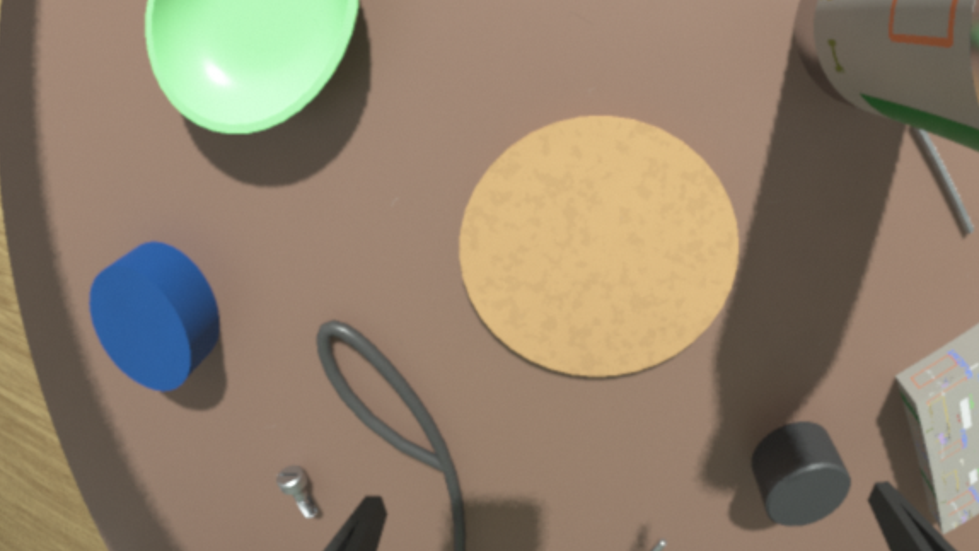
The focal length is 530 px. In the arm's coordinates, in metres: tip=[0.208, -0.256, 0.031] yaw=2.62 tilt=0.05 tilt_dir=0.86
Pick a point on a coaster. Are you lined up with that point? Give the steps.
Coaster: pixel (599, 246)
Where the gripper would land: (607, 249)
Gap right in the picture ≈ -0.003 m
Gap up in the picture ≈ 0.002 m
Picture right, in the arm's axes = (cos(yaw), sin(yaw)) = (cos(2.62), sin(2.62)) = (-0.867, 0.498)
Picture up, in the arm's axes = (-sin(yaw), cos(yaw)) = (-0.498, -0.867)
Move = gap right × picture right + gap up × picture up = -0.003 × (-0.867, 0.498) + 0.002 × (-0.498, -0.867) = (0.002, -0.003) m
Target = tip + move = (0.208, -0.256) + (0.002, -0.003) = (0.210, -0.259) m
Distance to move = √(0.002² + (-0.003)²) = 0.004 m
Lined up (within 0.02 m)? 0.004 < 0.02, so yes
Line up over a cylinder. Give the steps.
Cylinder: pixel (799, 475)
Where the gripper would land: (607, 249)
Gap right in the picture ≈ 0.079 m
Gap up in the picture ≈ -0.083 m
Picture right, in the arm's axes = (cos(yaw), sin(yaw)) = (cos(2.62), sin(2.62)) = (-0.867, 0.498)
Picture up, in the arm's axes = (-sin(yaw), cos(yaw)) = (-0.498, -0.867)
Move = gap right × picture right + gap up × picture up = 0.079 × (-0.867, 0.498) + (-0.083) × (-0.498, -0.867) = (-0.027, 0.111) m
Target = tip + move = (0.208, -0.256) + (-0.027, 0.111) = (0.181, -0.145) m
Distance to move = √((-0.027)² + 0.111²) = 0.114 m
Already lined up (within 0.02 m)? 0.114 ≥ 0.02, so no
